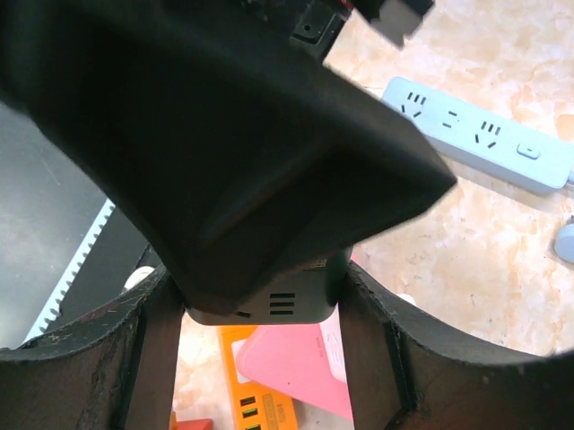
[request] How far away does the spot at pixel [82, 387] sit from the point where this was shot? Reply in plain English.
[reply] Somewhere near 0.063m.
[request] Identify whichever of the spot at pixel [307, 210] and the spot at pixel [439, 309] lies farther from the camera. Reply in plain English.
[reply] The spot at pixel [439, 309] is more distant.
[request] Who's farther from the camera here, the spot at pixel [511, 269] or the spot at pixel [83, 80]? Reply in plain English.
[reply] The spot at pixel [511, 269] is deeper.
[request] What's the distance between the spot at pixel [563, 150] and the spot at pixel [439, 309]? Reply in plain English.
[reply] They're about 0.175m apart.
